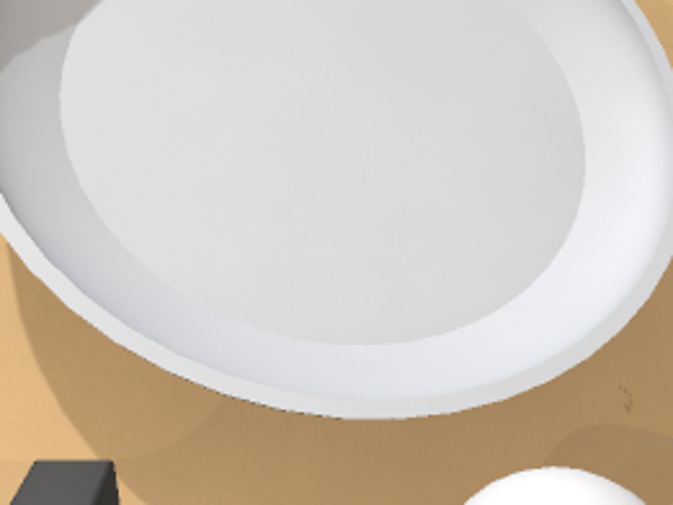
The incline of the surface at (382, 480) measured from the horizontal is 0°.
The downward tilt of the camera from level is 58°.
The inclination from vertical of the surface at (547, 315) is 60°.
